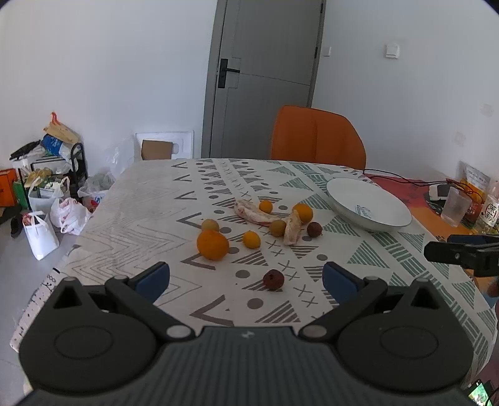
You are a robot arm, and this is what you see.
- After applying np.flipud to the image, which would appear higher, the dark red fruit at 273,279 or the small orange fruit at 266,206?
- The dark red fruit
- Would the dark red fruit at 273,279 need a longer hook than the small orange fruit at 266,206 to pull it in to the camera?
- No
